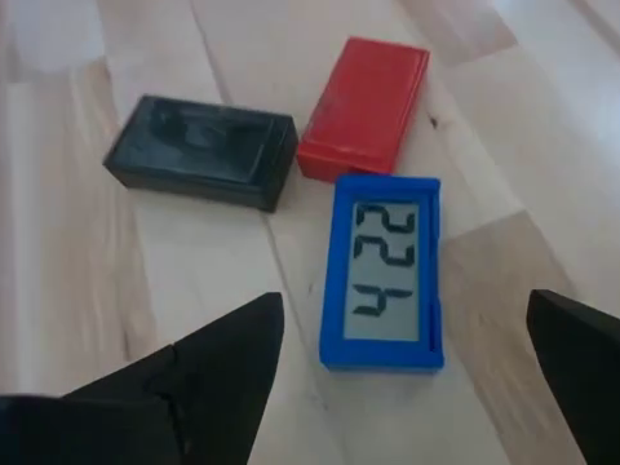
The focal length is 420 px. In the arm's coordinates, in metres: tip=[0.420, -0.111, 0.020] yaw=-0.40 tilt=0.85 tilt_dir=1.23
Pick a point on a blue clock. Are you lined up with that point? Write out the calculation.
Blue clock: pixel (384, 274)
Spot straight below the gripper: (411, 327)
Error right in the image ≈ -0.008 m
Error up in the image ≈ 0.016 m
Image right, in the arm's axes = (cos(yaw), sin(yaw)) = (cos(-0.40), sin(-0.40)) = (0.921, -0.389)
Image up, in the arm's axes = (-sin(yaw), cos(yaw)) = (0.389, 0.921)
Move = error right × image right + error up × image up = -0.008 × (0.921, -0.389) + 0.016 × (0.389, 0.921) = (-0.001, 0.018) m
New position = tip + move = (0.420, -0.111) + (-0.001, 0.018) = (0.419, -0.093) m
Length of the move = √((-0.001)² + 0.018²) = 0.018 m
Lined up (within 0.02 m)? 0.018 < 0.02, so yes
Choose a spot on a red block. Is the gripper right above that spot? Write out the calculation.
Red block: pixel (364, 106)
Spot straight below the gripper: (411, 327)
Error right in the image ≈ -0.014 m
Error up in the image ≈ 0.083 m
Image right, in the arm's axes = (cos(yaw), sin(yaw)) = (cos(-0.40), sin(-0.40)) = (0.921, -0.389)
Image up, in the arm's axes = (-sin(yaw), cos(yaw)) = (0.389, 0.921)
Move = error right × image right + error up × image up = -0.014 × (0.921, -0.389) + 0.083 × (0.389, 0.921) = (0.019, 0.082) m
New position = tip + move = (0.420, -0.111) + (0.019, 0.082) = (0.439, -0.029) m
Length of the move = √(0.019² + 0.082²) = 0.084 m
Lined up (within 0.02 m)? 0.084 ≥ 0.02, so no
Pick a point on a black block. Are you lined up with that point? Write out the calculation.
Black block: pixel (200, 150)
Spot straight below the gripper: (411, 327)
Error right in the image ≈ -0.073 m
Error up in the image ≈ 0.062 m
Image right, in the arm's axes = (cos(yaw), sin(yaw)) = (cos(-0.40), sin(-0.40)) = (0.921, -0.389)
Image up, in the arm's axes = (-sin(yaw), cos(yaw)) = (0.389, 0.921)
Move = error right × image right + error up × image up = -0.073 × (0.921, -0.389) + 0.062 × (0.389, 0.921) = (-0.043, 0.085) m
New position = tip + move = (0.420, -0.111) + (-0.043, 0.085) = (0.377, -0.026) m
Length of the move = √((-0.043)² + 0.085²) = 0.095 m
Lined up (within 0.02 m)? 0.095 ≥ 0.02, so no
